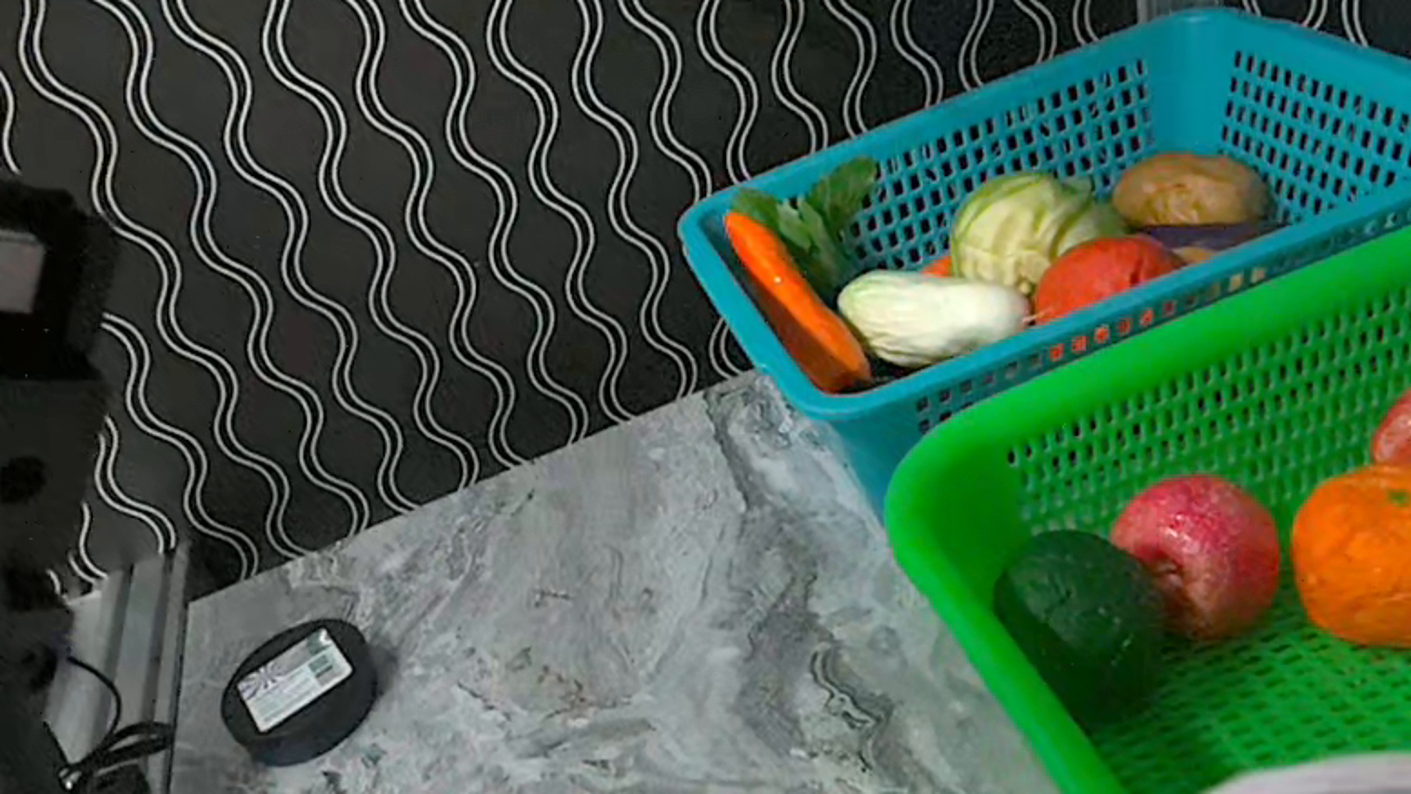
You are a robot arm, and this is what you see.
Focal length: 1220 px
[request] For the red toy fruit at pixel column 1195, row 524, is its width over 1 inch?
A. Yes
B. No
[reply] A
[request] Camera distance of the red toy fruit at pixel column 1195, row 524?
A. 35 inches
B. 5 inches
C. 19 inches
D. 10 inches
[reply] C
[request] How far away does the green fruit basket at pixel column 1232, row 402 sit from the point where this was shot?
A. 20 inches
B. 31 inches
[reply] A
